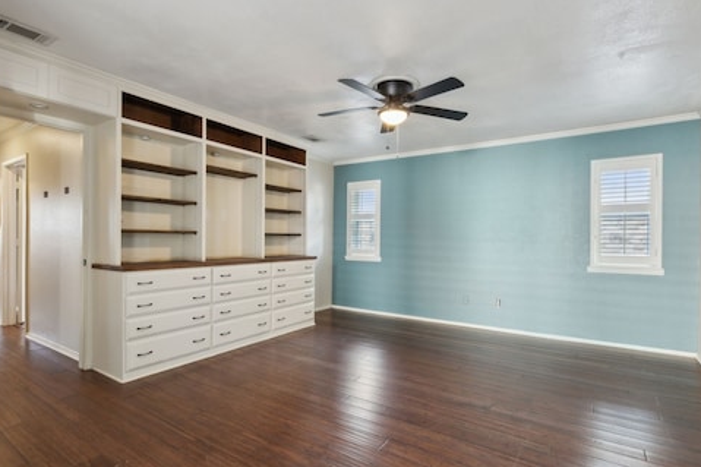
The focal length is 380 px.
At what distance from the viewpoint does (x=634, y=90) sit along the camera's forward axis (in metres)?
3.52

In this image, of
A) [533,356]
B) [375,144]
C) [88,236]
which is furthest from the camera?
[375,144]

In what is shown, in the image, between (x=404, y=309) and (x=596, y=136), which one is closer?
(x=596, y=136)

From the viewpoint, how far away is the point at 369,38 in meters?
2.60

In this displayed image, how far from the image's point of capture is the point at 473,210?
17.9ft

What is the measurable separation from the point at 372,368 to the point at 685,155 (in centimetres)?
398

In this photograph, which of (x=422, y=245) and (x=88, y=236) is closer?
(x=88, y=236)

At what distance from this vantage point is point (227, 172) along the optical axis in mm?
4520

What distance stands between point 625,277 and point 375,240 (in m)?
3.33

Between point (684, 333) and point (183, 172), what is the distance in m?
5.60

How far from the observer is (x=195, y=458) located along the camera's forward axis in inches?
81.9

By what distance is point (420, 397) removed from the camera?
9.82ft

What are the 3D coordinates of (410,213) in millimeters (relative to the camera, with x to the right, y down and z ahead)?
(915, -312, 5973)

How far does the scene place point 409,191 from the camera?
600 cm

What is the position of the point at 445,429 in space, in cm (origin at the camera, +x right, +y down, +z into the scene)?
(61, 128, 249)

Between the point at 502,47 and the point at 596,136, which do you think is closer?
the point at 502,47

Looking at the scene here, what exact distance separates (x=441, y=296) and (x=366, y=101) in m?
3.14

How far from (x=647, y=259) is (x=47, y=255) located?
6.63 metres

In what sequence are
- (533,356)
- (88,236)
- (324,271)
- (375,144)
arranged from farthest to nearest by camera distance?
(324,271), (375,144), (533,356), (88,236)

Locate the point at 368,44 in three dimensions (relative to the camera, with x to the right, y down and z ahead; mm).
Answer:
(115, -1304, 2678)

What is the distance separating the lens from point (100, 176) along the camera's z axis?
3.48 m

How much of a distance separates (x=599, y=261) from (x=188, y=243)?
4752 millimetres

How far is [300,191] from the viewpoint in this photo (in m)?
5.56
